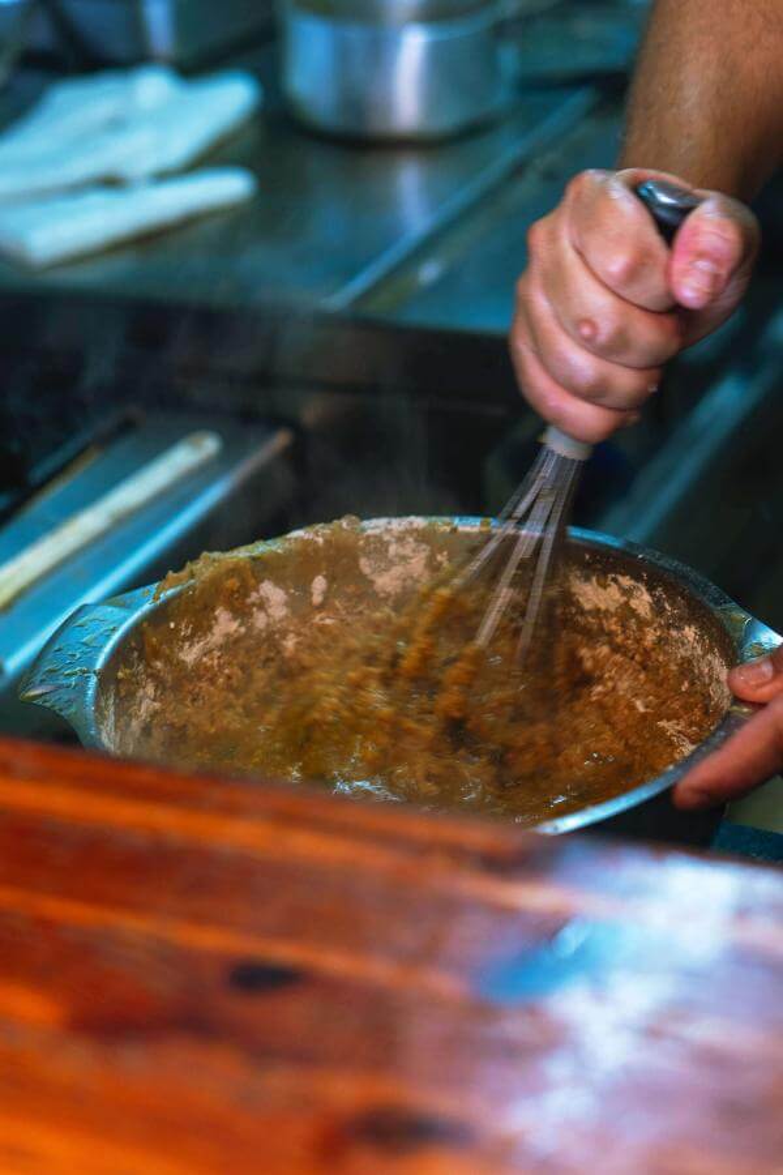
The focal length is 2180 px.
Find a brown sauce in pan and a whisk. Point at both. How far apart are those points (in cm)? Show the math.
Brown sauce in pan: at (414, 689), depth ≈ 93.1 cm
Whisk: at (550, 490), depth ≈ 95.3 cm
Offset in the image plane ≈ 10.5 cm
Depth offset = 95.3 - 93.1 = 2.2 cm
Straight-line distance = √(offset in the image plane² + depth offset²) = √(10.5² + 2.2²) = 10.7 cm
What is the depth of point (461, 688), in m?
0.92
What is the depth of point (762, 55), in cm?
123.0
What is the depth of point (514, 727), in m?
0.92
